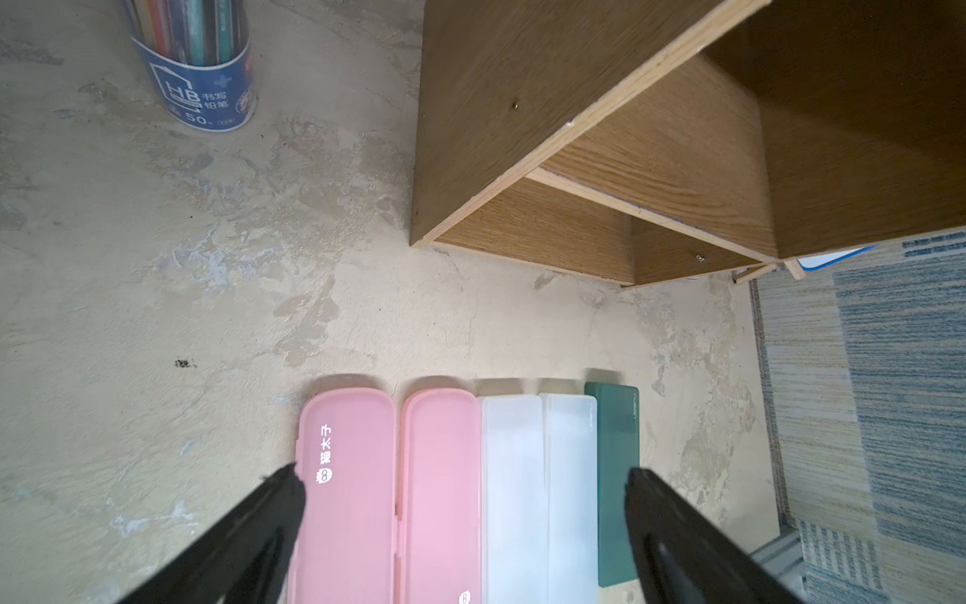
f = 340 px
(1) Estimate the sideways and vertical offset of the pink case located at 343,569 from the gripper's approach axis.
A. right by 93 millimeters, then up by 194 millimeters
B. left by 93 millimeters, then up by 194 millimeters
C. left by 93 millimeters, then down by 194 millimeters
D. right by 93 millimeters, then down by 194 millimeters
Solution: C.
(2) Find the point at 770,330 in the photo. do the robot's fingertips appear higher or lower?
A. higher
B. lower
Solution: B.
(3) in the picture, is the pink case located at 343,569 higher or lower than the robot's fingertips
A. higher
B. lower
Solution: B.
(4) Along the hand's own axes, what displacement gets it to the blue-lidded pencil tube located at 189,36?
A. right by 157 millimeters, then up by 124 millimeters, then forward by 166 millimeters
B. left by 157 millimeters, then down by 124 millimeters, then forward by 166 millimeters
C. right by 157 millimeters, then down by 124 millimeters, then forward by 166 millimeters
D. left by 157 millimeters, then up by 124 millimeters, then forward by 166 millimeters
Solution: D.
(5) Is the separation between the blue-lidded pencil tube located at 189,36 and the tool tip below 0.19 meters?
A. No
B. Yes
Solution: A.
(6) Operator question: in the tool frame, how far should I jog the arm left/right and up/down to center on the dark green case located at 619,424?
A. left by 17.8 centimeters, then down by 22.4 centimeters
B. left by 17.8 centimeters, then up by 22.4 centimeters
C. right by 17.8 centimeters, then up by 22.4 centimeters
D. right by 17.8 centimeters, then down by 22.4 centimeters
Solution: D.
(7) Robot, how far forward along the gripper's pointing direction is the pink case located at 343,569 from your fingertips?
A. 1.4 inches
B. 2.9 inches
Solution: B.
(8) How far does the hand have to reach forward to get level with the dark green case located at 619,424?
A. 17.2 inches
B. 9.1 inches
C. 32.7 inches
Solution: B.
